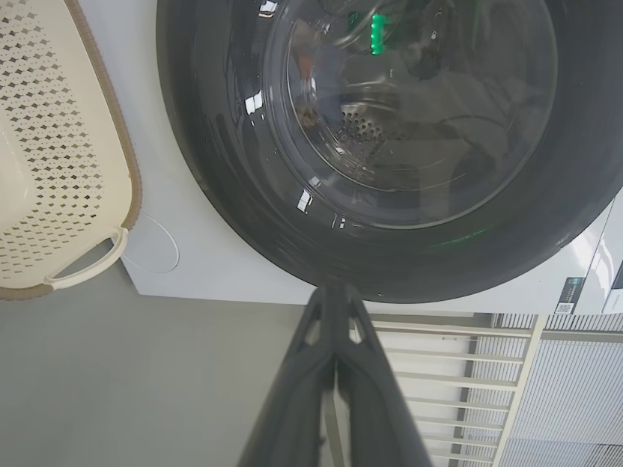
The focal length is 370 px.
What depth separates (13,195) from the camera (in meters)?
0.449

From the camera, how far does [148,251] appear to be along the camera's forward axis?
21.89 inches

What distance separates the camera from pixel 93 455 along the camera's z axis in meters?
0.550

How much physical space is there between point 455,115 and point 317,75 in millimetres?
158

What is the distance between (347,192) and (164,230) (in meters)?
0.262

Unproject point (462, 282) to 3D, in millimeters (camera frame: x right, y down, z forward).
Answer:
(171, 56, 404)

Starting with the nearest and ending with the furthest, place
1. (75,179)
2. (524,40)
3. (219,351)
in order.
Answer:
(524,40)
(75,179)
(219,351)

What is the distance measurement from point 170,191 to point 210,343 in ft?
1.671

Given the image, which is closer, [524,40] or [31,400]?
[524,40]

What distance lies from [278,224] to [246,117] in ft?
0.394

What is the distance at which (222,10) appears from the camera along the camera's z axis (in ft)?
1.090

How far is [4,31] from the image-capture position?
382 mm

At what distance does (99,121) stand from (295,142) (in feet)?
0.722

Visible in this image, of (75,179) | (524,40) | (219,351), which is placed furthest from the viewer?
(219,351)

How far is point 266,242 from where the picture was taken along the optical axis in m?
0.439

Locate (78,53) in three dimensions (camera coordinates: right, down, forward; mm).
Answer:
(-242, -187, 392)

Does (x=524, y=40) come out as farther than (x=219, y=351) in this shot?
No

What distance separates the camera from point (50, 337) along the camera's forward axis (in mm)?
489

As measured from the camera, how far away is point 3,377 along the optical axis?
42.9cm

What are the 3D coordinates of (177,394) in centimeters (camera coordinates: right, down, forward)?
(-26.5, 32.0, 75.2)

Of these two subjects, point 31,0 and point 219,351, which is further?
point 219,351

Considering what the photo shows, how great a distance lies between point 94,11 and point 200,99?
148 millimetres

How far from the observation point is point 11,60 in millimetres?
403
